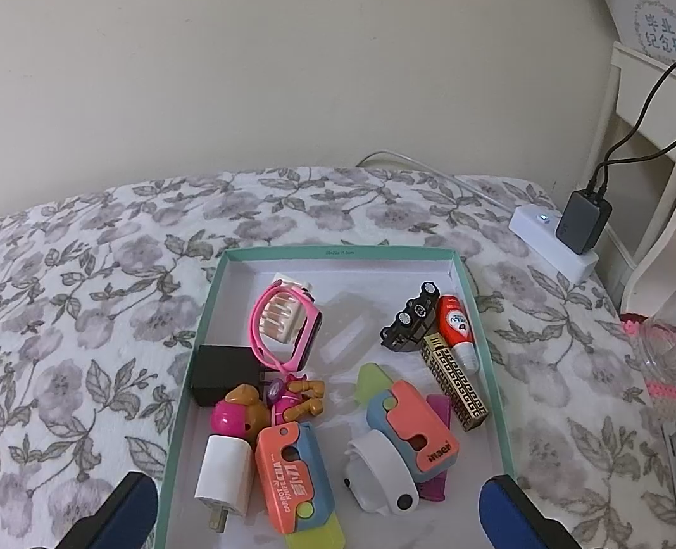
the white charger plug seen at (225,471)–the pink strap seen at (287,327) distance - 12 centimetres.
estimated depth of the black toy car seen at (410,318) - 30 centimetres.
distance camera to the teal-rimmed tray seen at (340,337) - 33 centimetres.
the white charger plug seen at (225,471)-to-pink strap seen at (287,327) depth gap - 9 centimetres.
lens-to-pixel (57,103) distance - 49 centimetres.
